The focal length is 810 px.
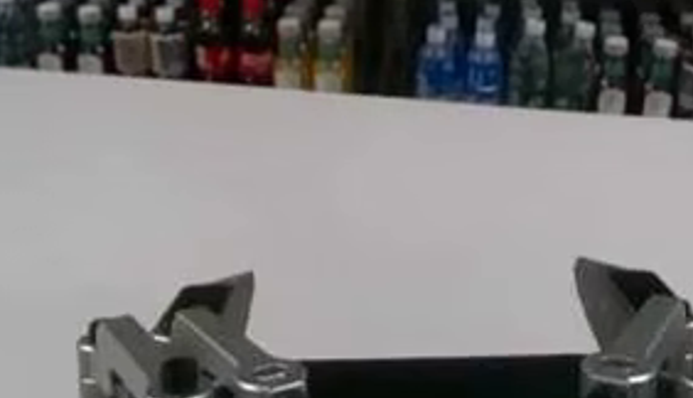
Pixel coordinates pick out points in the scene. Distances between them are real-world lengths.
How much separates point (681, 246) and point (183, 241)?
0.982 feet

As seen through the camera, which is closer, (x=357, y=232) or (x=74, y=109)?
(x=357, y=232)

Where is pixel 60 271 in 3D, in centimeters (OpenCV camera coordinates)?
(-15.7, 3.9, 46.3)

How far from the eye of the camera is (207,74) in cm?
142.3

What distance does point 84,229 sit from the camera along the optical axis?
0.492 m

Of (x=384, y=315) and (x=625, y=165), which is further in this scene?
(x=625, y=165)

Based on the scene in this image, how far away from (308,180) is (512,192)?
13.5 centimetres

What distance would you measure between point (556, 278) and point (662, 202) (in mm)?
115

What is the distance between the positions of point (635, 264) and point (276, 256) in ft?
0.689

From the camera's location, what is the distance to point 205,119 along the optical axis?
60.6cm

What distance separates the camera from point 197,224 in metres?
0.496

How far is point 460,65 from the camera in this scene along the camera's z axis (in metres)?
1.373

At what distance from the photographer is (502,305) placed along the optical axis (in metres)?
0.444

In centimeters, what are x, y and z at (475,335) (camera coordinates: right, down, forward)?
(6.8, 7.0, 42.6)

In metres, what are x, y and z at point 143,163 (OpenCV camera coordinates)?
(-0.136, -0.025, 0.555)

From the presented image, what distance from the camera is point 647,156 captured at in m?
0.567

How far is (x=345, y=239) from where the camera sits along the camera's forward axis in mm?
486

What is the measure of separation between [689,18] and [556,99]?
0.953 ft

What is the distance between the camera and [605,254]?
479 millimetres

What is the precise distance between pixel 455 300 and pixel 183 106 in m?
0.292
